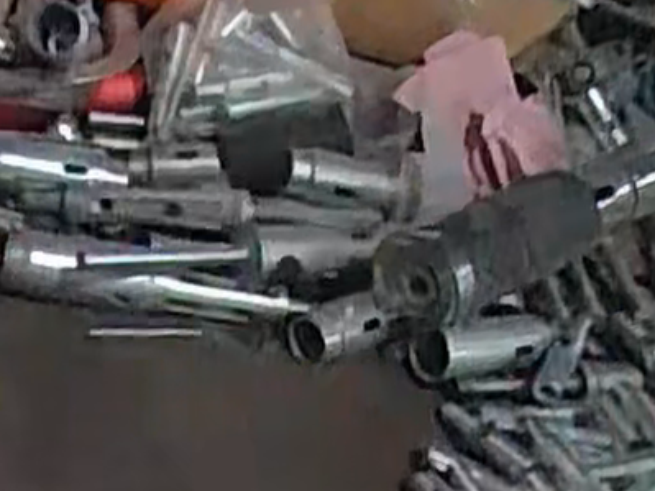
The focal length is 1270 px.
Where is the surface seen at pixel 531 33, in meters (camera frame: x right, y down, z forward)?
(0.102, -0.108, 0.667)

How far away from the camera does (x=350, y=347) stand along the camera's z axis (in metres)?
0.53

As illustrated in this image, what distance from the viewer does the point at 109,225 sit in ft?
1.77

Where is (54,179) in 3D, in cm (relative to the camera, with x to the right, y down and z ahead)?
(-12.0, -2.9, 54.8)

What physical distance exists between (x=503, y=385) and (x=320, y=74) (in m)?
0.17

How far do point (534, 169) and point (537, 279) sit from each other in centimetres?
6.2

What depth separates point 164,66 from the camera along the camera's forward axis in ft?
1.95

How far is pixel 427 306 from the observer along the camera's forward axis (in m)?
0.53

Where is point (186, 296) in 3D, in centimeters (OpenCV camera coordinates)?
(-5.8, 2.1, 51.4)

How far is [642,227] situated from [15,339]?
1.020 feet

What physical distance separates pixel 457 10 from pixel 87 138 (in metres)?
0.20

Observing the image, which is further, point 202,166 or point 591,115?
point 591,115

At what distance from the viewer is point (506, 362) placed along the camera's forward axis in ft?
1.78

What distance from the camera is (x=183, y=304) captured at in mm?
515

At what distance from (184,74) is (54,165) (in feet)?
0.26

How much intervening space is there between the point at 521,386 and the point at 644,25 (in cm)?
30.6

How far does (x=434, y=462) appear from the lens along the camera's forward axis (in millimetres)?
488

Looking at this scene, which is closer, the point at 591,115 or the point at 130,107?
the point at 130,107

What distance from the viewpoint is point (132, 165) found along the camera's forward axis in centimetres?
57.9

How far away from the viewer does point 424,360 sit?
53.3cm
